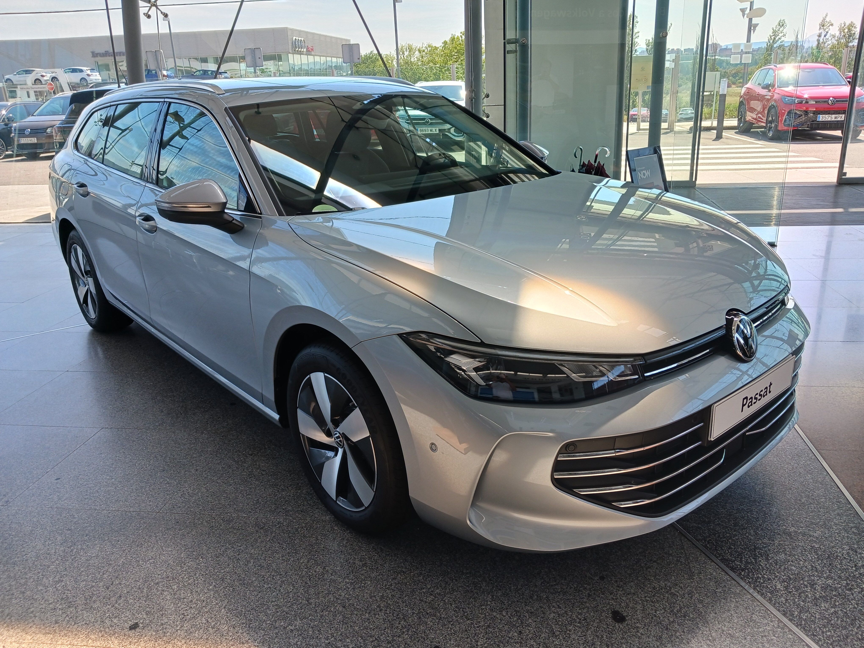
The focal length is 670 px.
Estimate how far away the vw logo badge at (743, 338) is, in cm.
200.3
